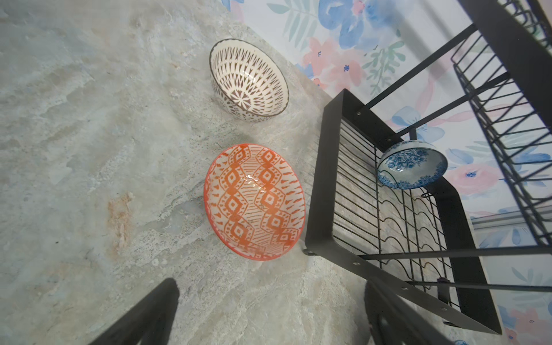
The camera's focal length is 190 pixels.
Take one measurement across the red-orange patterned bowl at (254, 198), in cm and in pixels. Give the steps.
True size ≈ 11.6 cm
Edges: (231, 146), (277, 257)
Apparent size = √((277 - 231)² + (257 - 146)²) = 120 px
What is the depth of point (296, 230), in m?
0.216
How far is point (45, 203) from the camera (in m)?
0.160
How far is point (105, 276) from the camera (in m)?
0.164
